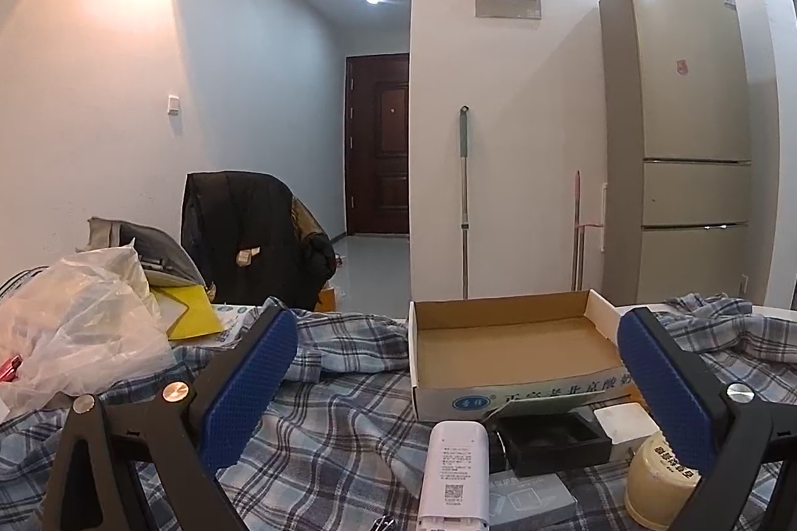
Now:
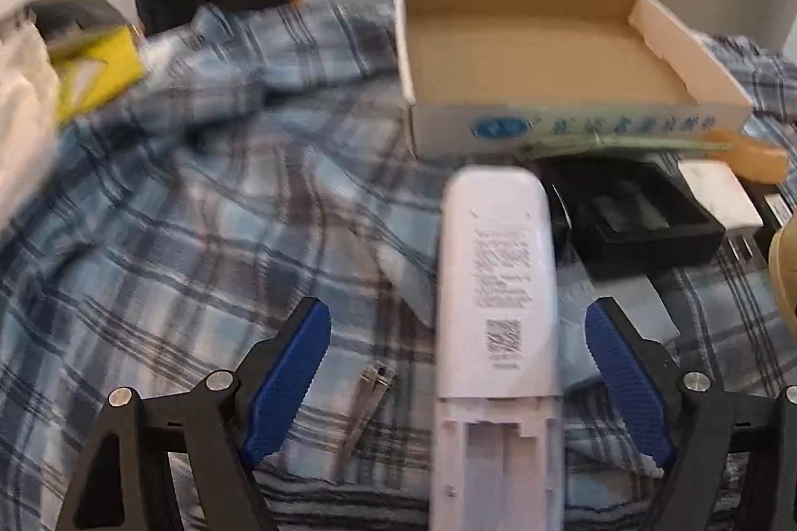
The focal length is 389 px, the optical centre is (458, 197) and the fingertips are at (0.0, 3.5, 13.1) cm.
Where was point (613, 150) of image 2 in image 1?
[547, 409]
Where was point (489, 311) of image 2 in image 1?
[447, 480]
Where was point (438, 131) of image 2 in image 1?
[431, 405]
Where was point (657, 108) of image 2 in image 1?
[576, 378]
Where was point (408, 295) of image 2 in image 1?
[408, 484]
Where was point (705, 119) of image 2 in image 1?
[623, 378]
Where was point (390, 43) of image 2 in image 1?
[405, 349]
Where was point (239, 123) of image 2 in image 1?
[302, 387]
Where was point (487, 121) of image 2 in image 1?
[462, 399]
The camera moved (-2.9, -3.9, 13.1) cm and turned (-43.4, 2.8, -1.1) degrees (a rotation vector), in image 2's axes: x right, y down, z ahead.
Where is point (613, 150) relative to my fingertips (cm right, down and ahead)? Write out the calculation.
Same point in image 1: (547, 409)
Lens distortion: large, but it has little effect on this depth
Corrected for the turn = (547, 409) rotated by (43.4, -2.8, 1.1) degrees = (518, 95)
Shift in x = 518 - 613 = -95 px
Pixels from centre = 518 - 458 = 60 px
Depth = (focal length * move right - pixels from centre * move ahead) / shift = (389 * (-2.9) - 60 * 13.1) / (-95) = (-1128.1 - 786) / (-95) = -1914.1 / (-95) = 20.1 cm
Right of the camera ~ 8.6 cm
Down from the camera ~ -2.6 cm
From the fingertips = (right, down, depth) - fingertips = (8.6, -2.6, 20.1) - (0.0, 3.5, 13.1) = (8.6, -6.1, 7.0) cm
Would closing now pinch that exact spot? no
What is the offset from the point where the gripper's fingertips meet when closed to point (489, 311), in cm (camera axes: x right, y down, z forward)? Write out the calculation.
Same point in image 1: (447, 480)
Lens distortion: too large to triangulate
Estimated depth ~ 11.5 cm
Right of the camera ~ 1.0 cm
Down from the camera ~ 3.5 cm
From the fingertips = (right, down, depth) - fingertips = (1.0, 3.5, 11.5) - (0.0, 3.5, 13.1) = (1.0, 0.0, -1.6) cm
Would closing now pinch that exact spot? yes
